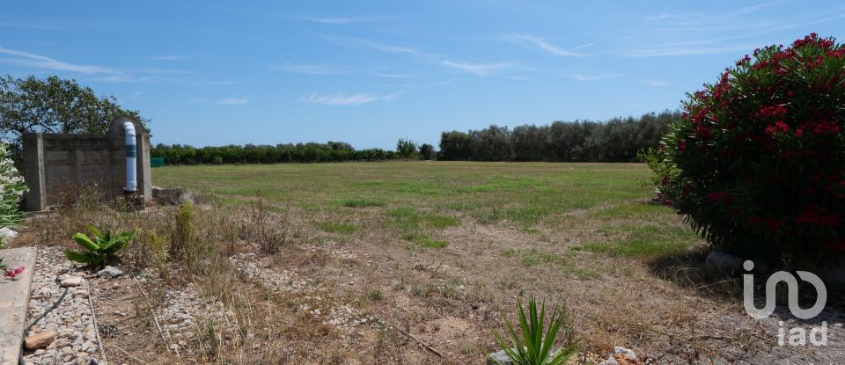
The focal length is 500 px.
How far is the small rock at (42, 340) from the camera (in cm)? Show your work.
Endpoints: (23, 345), (56, 335)
Real size ≈ 22.7 cm
Apparent size = √((56 − 23)² + (345 − 335)²) = 34 px
Distance = focal length × real size / apparent size = 500 × 22.7 / 34 = 333.8 cm
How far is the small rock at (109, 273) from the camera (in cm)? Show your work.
Endpoints: (97, 271), (122, 274)
Real size ≈ 25.5 cm
Apparent size = √((122 − 97)² + (274 − 271)²) = 25 px
Distance = focal length × real size / apparent size = 500 × 25.5 / 25 = 510.0 cm
